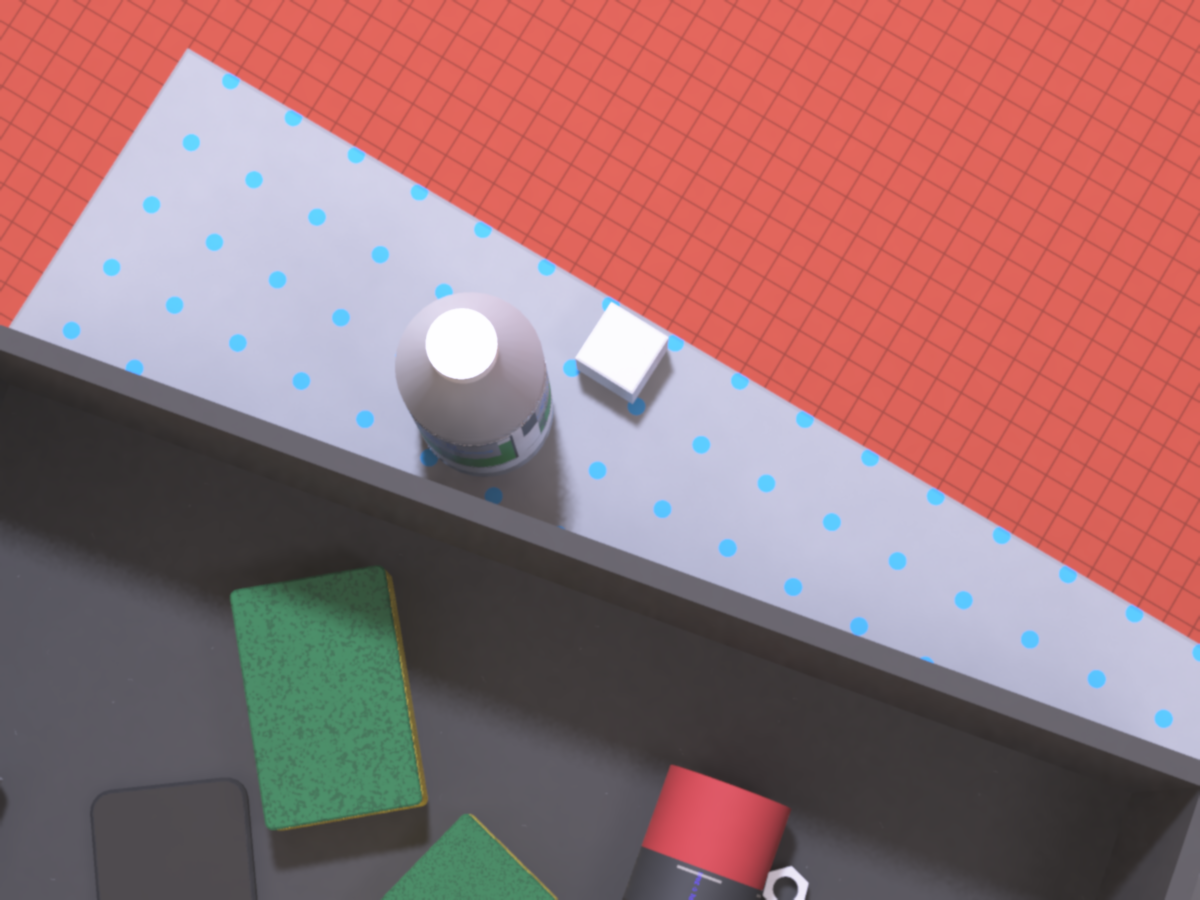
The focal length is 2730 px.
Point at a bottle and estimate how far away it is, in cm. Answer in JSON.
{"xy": [476, 383], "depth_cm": 118.0}
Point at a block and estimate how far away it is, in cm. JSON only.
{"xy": [621, 353], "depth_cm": 130.9}
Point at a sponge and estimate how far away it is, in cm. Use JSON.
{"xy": [328, 698], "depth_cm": 127.8}
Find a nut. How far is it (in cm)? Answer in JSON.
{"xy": [789, 873], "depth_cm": 129.2}
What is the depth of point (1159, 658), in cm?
131.7
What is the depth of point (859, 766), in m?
1.309
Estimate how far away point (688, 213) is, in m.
2.299
